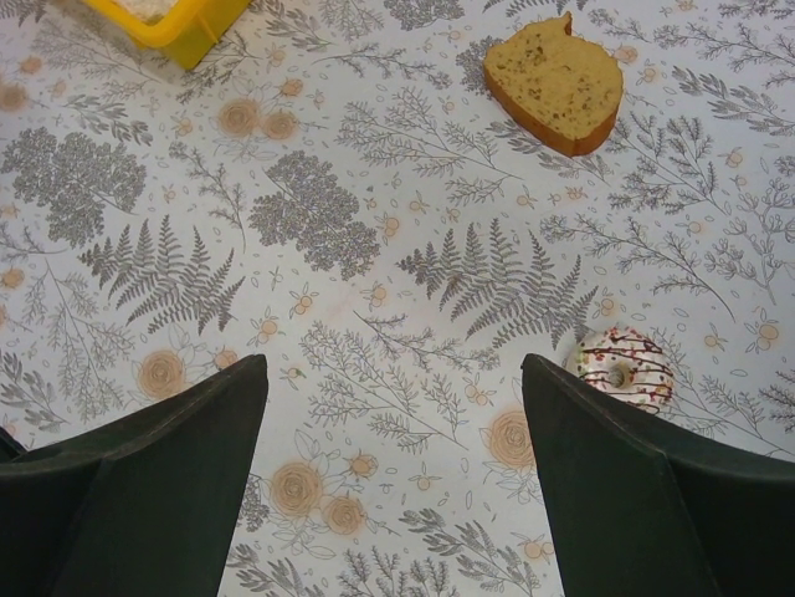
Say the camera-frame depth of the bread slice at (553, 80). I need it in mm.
That's 391 millimetres.
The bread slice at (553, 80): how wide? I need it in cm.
Close to 11.4 centimetres.
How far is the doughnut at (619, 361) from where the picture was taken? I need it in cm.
Roughly 33.7 centimetres from the viewpoint.
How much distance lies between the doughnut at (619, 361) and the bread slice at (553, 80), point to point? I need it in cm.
About 22.8 centimetres, straight-line.
